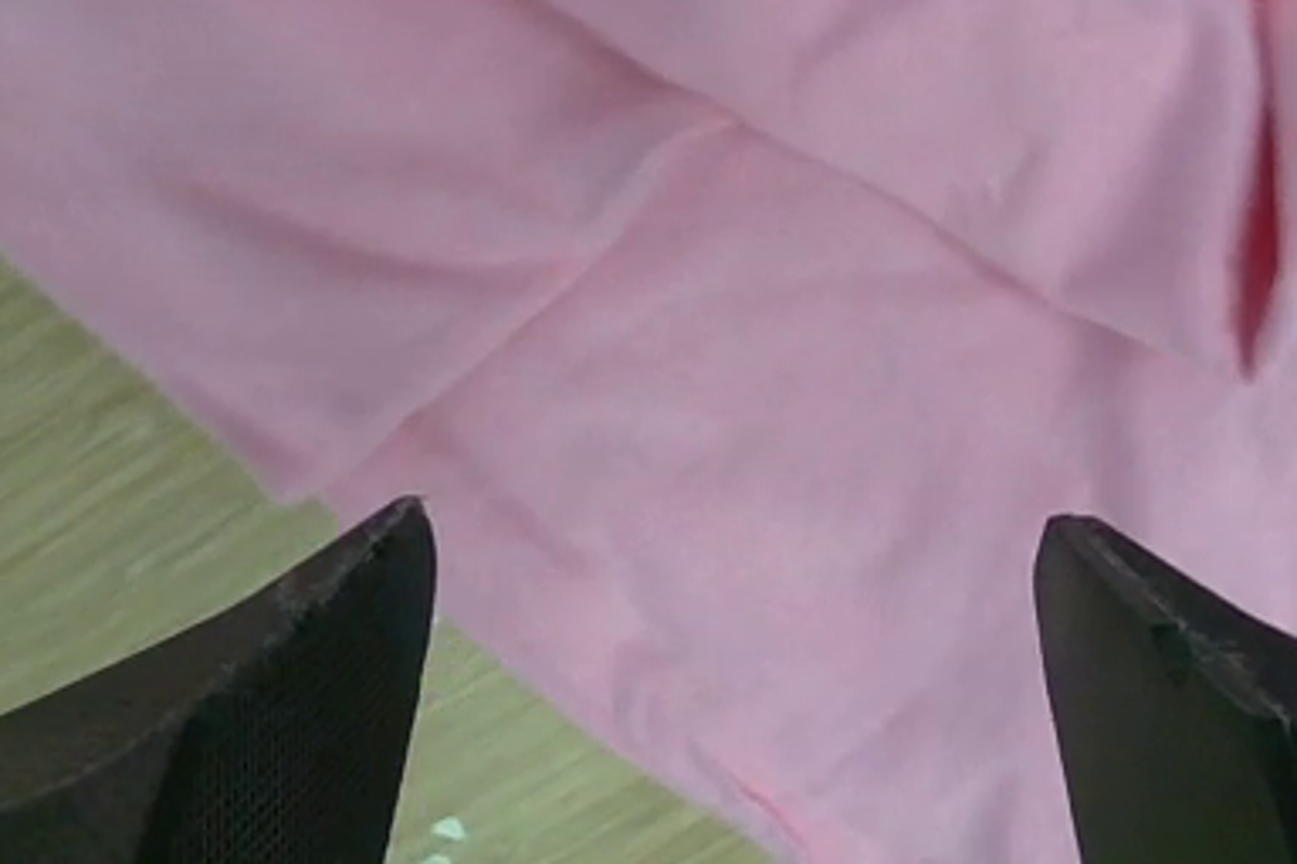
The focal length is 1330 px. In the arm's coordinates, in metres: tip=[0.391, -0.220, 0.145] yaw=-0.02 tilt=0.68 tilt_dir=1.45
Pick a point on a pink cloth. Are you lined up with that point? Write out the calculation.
Pink cloth: at (875, 235)
Where the gripper would land if lowered straight down: (697, 341)
Error right in the picture ≈ 0.036 m
Error up in the picture ≈ 0.022 m
Picture right, in the arm's axes = (cos(yaw), sin(yaw)) = (cos(-0.02), sin(-0.02)) = (1.000, -0.020)
Picture up, in the arm's axes = (-sin(yaw), cos(yaw)) = (0.020, 1.000)
Move = error right × picture right + error up × picture up = 0.036 × (1.000, -0.020) + 0.022 × (0.020, 1.000) = (0.036, 0.021) m
Goal = tip + move = (0.391, -0.220) + (0.036, 0.021) = (0.427, -0.199) m
Length of the move = √(0.036² + 0.021²) = 0.042 m
Lined up (within 0.02 m)? 0.042 ≥ 0.02, so no
